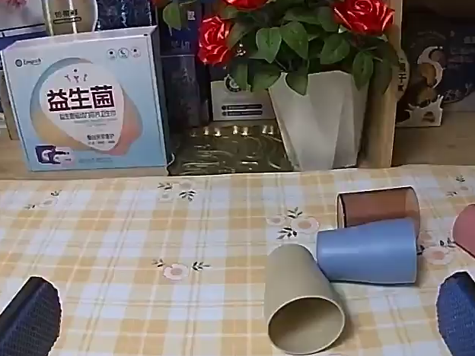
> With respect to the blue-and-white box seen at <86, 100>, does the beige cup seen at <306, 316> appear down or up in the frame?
Down.
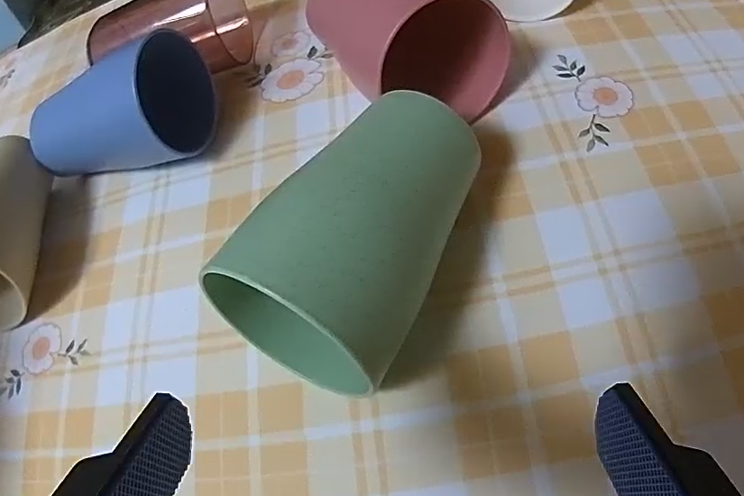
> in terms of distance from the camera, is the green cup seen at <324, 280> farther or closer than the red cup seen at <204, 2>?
Closer.
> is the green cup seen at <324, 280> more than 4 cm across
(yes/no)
Yes.
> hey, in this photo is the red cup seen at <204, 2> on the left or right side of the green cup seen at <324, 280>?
Left.
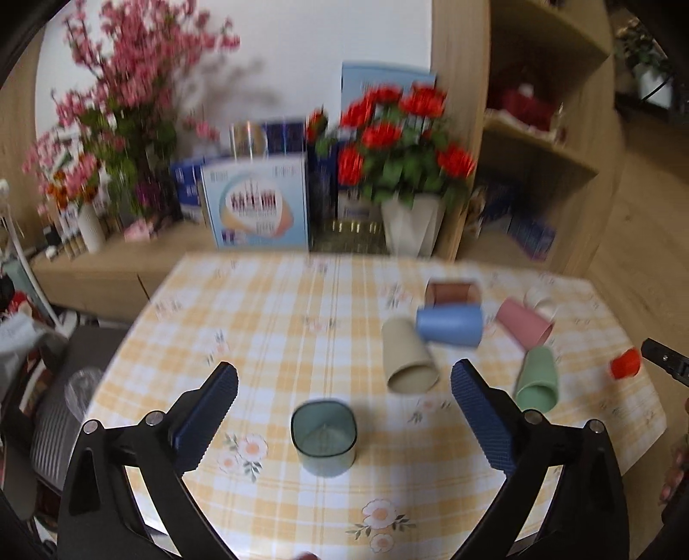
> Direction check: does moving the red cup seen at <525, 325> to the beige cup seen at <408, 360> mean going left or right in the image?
Left.
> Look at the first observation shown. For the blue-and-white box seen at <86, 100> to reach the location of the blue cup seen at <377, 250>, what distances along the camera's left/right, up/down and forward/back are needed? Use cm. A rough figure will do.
Right by 41 cm, down by 19 cm, back by 30 cm.
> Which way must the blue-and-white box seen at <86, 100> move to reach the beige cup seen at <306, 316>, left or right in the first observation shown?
Right.
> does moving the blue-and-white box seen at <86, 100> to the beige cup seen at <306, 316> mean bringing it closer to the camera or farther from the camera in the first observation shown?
Closer.
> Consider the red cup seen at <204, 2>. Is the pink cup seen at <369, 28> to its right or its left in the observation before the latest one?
Right.
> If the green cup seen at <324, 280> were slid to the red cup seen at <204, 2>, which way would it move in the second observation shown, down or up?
Up.
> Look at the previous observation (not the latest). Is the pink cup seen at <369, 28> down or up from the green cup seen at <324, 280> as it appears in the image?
Up.
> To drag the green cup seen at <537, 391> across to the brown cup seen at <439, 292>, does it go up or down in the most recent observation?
Up.
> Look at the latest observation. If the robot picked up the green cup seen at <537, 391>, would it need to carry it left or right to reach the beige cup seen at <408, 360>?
Left.
